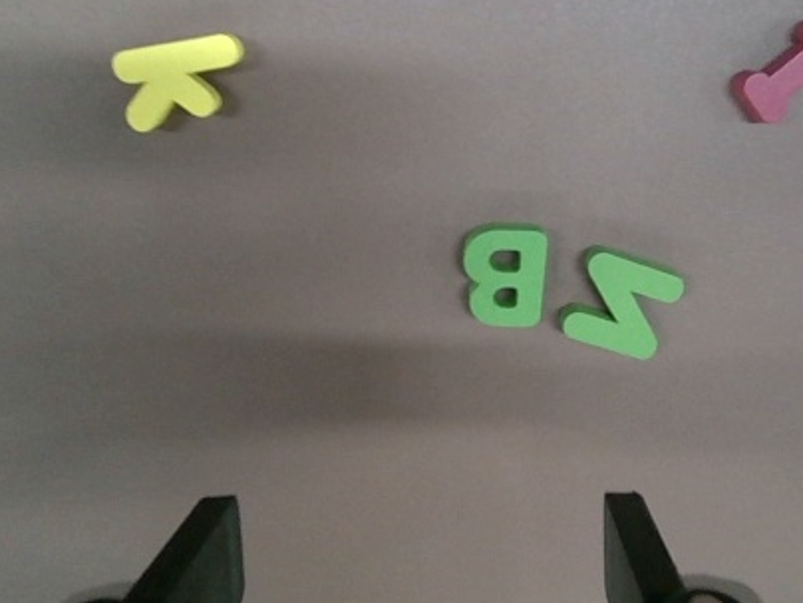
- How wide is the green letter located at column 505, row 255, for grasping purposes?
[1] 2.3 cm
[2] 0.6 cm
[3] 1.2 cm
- 1
